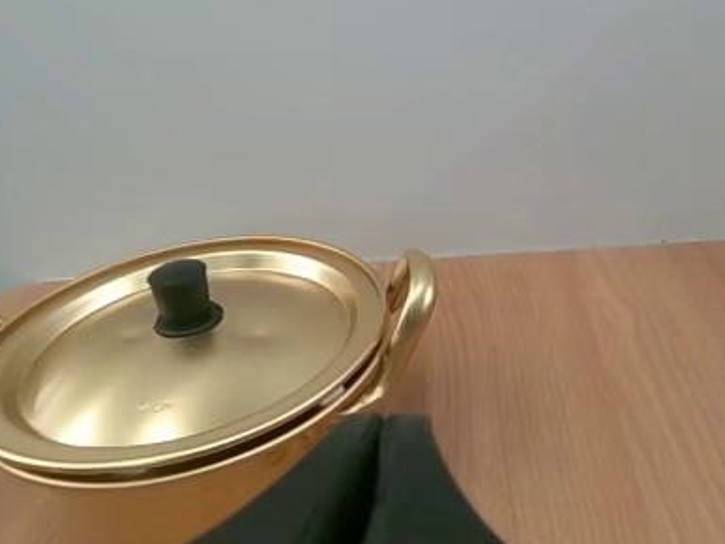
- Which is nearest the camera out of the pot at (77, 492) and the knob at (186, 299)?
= pot
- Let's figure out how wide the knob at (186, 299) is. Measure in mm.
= 20
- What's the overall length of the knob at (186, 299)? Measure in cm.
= 3.2
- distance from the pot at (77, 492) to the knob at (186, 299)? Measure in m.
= 0.081
